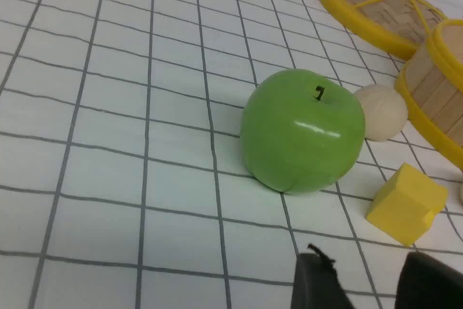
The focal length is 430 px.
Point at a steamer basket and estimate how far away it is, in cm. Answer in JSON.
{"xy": [447, 82], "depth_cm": 38.2}
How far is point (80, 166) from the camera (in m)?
0.256
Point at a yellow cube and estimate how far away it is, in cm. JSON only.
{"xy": [409, 201], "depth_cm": 27.7}
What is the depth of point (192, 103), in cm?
33.0
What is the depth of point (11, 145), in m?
0.251
